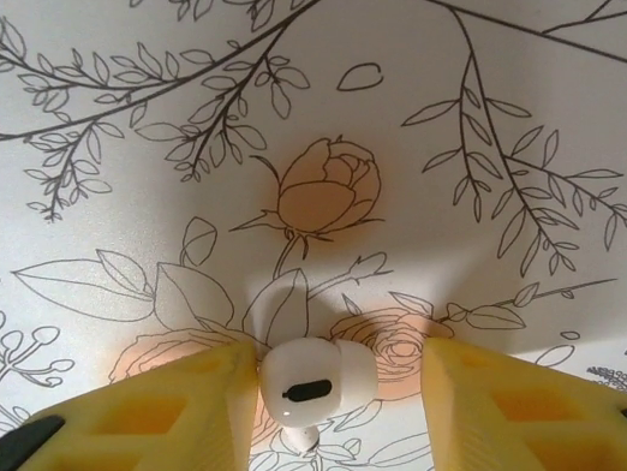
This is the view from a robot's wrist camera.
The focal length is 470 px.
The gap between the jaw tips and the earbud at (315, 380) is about 0.7 centimetres.
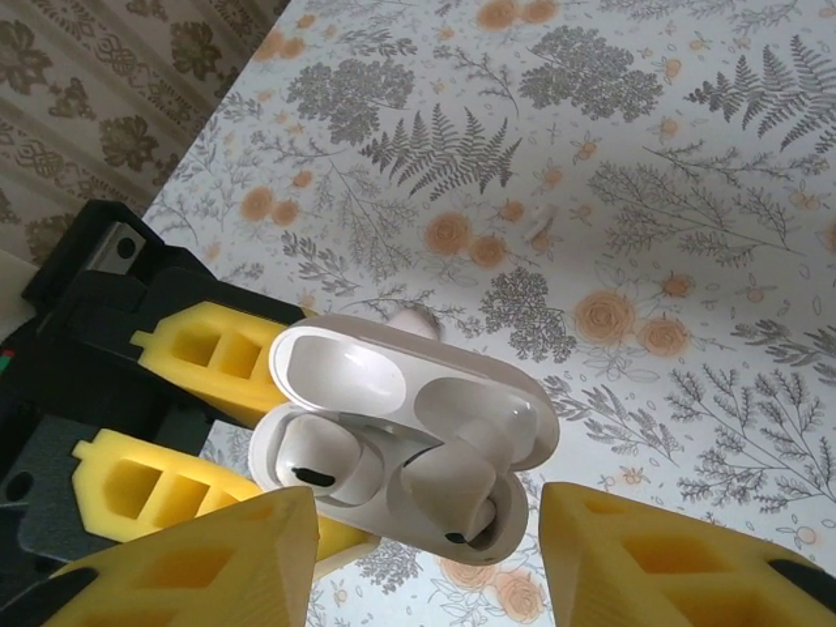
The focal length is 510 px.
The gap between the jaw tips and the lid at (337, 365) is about 3.2 centimetres.
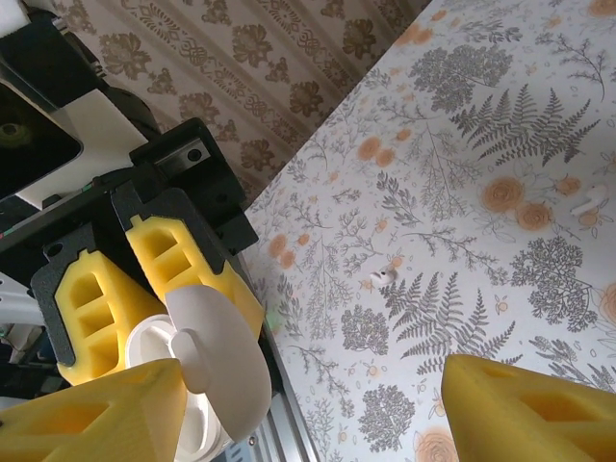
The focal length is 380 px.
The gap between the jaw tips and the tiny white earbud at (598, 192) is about 33.6 centimetres.
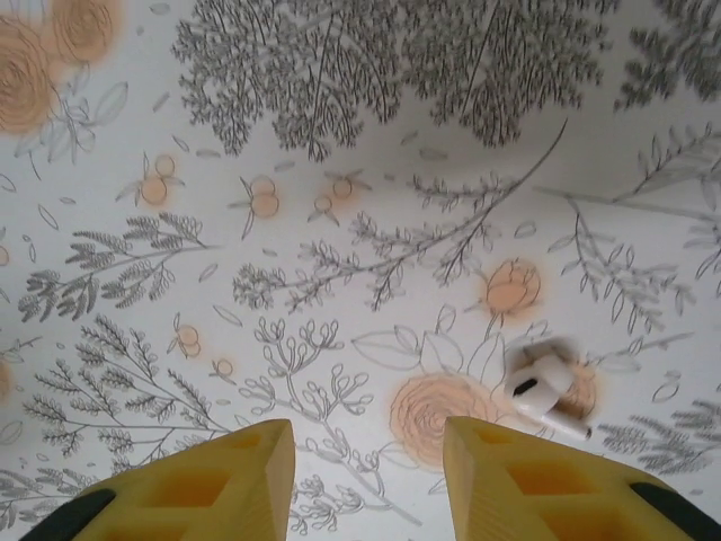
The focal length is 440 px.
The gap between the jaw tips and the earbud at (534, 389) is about 7.9 centimetres.
